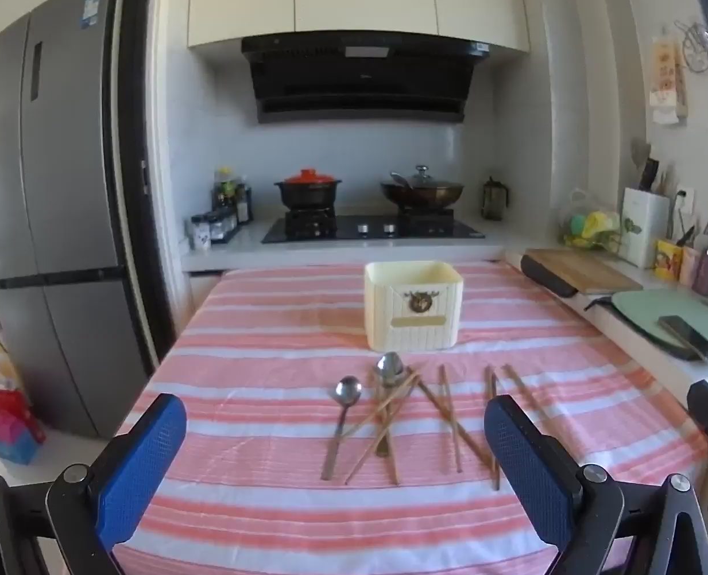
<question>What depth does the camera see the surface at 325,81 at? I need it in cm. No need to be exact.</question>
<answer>It's about 122 cm away.</answer>
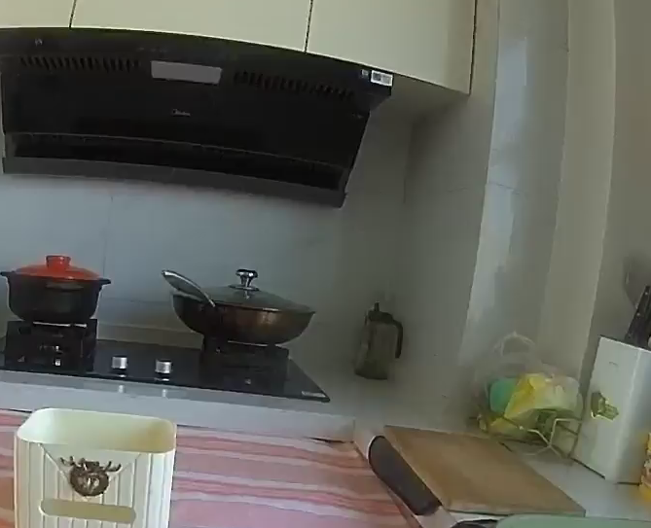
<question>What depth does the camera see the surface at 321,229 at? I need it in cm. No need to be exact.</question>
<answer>It's about 166 cm away.</answer>
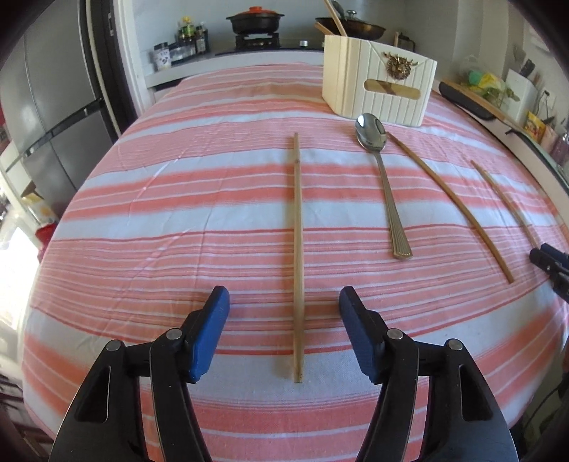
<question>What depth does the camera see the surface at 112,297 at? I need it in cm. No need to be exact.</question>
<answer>It's about 12 cm away.</answer>
